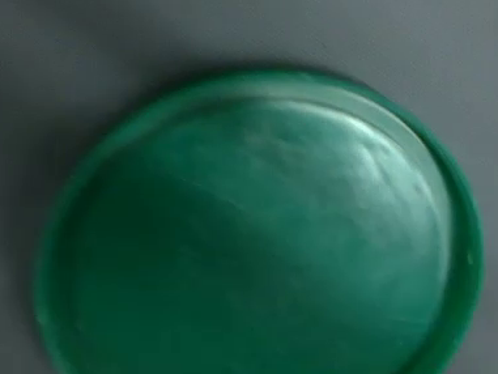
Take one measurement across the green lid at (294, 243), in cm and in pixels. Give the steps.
Physical size ≈ 8.9 cm
Endpoints: (36, 303), (473, 203)
Size in the image = √((473 − 36)² + (303 − 203)²) = 448 px
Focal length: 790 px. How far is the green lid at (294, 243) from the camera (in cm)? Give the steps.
Distance = focal length × physical size ÷ size in the image = 790 × 8.9 ÷ 448 = 15.7 cm
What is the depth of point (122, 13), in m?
0.142
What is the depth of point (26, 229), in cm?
15.4
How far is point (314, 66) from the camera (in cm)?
15.0
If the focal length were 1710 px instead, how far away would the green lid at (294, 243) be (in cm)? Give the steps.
Distance = focal length × physical size ÷ size in the image = 1710 × 8.9 ÷ 448 = 34.0 cm
